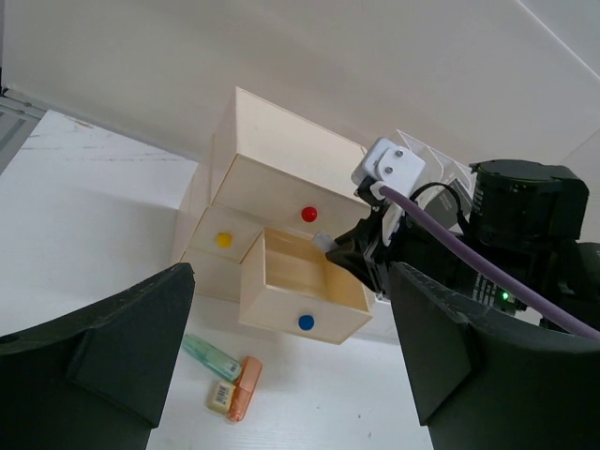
Operator: Which direction and how far sideways to align the fingertips with the blue knob @ 307,321?
Robot: 11 millimetres right
Operator: How far should I advance the hand so its fingertips are level with the blue knob @ 307,321?
Robot: 108 millimetres
